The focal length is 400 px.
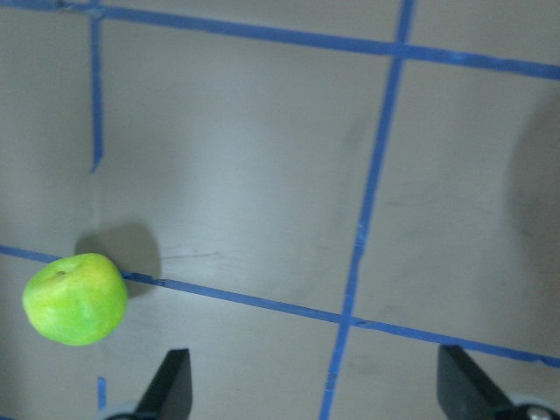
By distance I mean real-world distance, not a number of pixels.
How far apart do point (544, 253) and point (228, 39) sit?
30.7cm

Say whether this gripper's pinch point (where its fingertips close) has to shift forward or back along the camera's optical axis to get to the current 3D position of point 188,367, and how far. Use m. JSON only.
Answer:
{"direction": "back", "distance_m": 0.018}

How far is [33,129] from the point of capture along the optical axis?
1.193 ft

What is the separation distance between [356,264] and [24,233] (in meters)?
0.328

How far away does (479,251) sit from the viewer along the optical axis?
0.338m

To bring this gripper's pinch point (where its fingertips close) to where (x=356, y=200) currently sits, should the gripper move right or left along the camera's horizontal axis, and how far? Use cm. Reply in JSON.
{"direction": "right", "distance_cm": 4.9}

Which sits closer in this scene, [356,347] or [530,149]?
[530,149]

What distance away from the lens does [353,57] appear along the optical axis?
0.999 feet

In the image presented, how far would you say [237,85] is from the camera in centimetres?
32.4

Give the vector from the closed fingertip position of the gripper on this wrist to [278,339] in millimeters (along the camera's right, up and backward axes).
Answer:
(-17, -69, -235)

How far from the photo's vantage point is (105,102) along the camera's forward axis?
13.60 inches

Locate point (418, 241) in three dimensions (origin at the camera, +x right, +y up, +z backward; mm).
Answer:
(113, -29, -343)

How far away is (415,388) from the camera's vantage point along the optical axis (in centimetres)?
39.0

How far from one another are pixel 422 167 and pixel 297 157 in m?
0.101

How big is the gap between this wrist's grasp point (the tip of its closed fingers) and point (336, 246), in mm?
200

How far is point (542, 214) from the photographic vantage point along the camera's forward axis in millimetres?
321

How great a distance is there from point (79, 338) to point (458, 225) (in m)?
0.333

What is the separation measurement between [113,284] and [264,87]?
0.708 ft

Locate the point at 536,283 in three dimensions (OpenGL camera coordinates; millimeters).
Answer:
(212, -64, -339)

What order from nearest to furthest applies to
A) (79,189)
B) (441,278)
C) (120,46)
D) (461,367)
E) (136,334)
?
(461,367) < (120,46) < (441,278) < (79,189) < (136,334)

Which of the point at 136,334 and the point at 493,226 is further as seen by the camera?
the point at 136,334

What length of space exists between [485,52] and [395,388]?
0.308 meters

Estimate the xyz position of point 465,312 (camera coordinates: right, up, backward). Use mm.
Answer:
(159, -93, -357)

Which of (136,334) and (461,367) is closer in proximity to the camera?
(461,367)

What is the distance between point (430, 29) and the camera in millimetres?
291

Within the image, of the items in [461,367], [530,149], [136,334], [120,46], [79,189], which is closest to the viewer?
[461,367]

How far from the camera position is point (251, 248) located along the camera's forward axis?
368 mm
